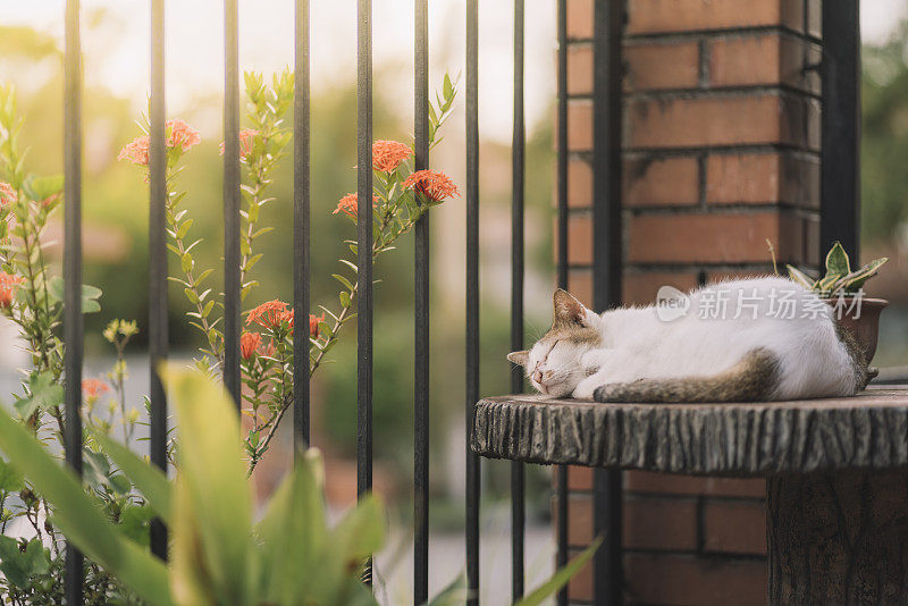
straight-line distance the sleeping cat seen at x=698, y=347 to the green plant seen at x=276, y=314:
0.5 m
